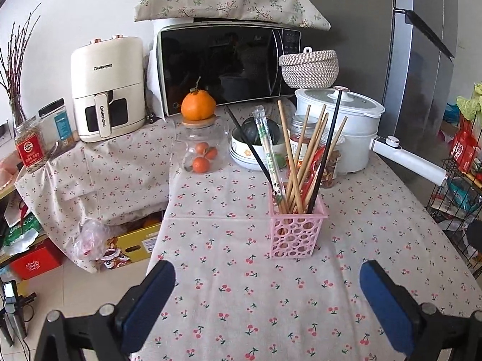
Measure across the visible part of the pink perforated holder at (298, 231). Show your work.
Actual size: about 7.2 cm
Opposite edges: (269, 229), (321, 228)
Size in pixels = sqrt((321 - 269)^2 + (229 - 228)^2) = 52 px
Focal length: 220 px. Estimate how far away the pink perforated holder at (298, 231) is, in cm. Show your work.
Distance = focal length * actual size / size in pixels = 220 * 7.2 / 52 = 30.5 cm
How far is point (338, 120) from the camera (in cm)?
43.2
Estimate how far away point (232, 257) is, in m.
0.342
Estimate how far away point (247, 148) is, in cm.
48.6
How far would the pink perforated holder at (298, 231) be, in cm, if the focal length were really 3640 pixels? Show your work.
Distance = focal length * actual size / size in pixels = 3640 * 7.2 / 52 = 504.0 cm
